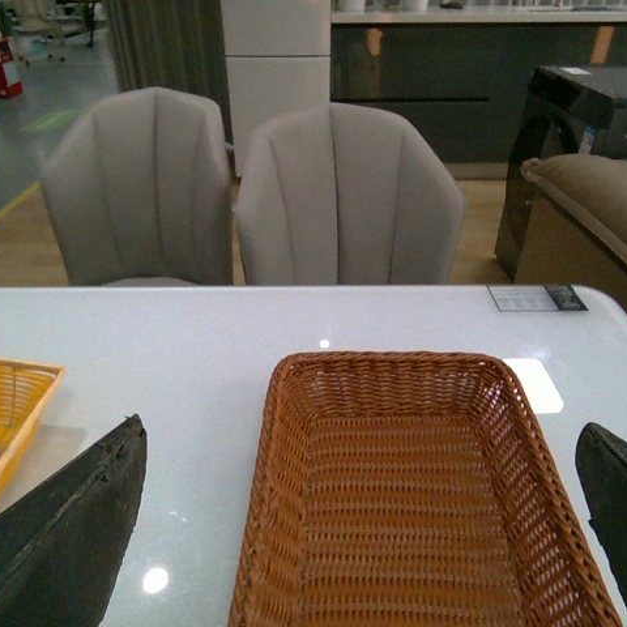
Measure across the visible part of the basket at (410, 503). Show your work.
Actual size ≈ 24.7 cm
Edges: (253, 488), (564, 490)
Size in the image = √((564 - 253)² + (490 - 488)²) = 311 px
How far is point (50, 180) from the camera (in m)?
1.114
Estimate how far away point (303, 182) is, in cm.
101.3
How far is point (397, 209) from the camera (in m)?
1.039
